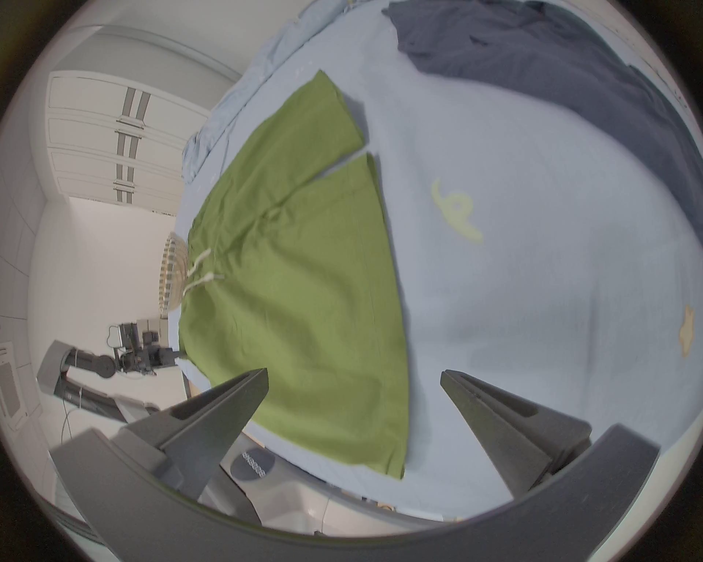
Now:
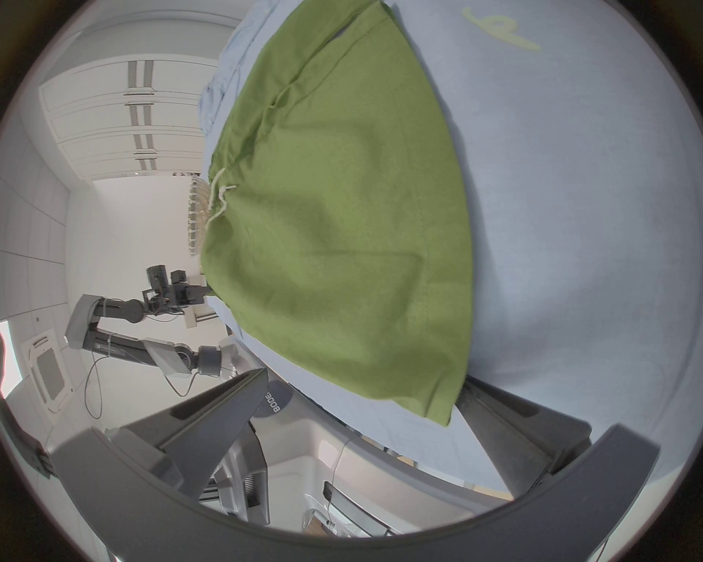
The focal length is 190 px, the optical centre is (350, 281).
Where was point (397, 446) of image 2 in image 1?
[373, 495]
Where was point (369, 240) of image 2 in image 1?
[346, 367]
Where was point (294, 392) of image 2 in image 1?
[276, 460]
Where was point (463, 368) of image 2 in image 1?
[404, 447]
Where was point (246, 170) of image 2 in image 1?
[235, 264]
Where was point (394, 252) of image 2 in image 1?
[363, 378]
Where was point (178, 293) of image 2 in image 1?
[151, 355]
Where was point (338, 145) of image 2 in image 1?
[324, 291]
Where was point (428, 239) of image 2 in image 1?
[383, 375]
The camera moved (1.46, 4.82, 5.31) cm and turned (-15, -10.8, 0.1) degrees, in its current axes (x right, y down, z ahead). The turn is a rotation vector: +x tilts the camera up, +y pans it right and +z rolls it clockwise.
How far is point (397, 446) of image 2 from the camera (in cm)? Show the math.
Match in image 1: (373, 495)
Lens distortion: too large to triangulate
Depth ~ 10.2 cm
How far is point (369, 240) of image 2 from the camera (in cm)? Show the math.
Match in image 1: (346, 367)
Lens distortion: small
Corrected for the turn = (346, 367) rotated by (15, 10.8, -0.1) degrees = (381, 313)
Parallax in y = 313 - 240 = 73 px
Pixels from centre = 313 - 281 = 32 px
Depth = (focal length * move down - pixels from centre * move ahead) / parallax = (190 * 4.82 - 32 * 5.31) / 73 = (915.8 - 169.92) / 73 = 745.88 / 73 = 10.2 cm
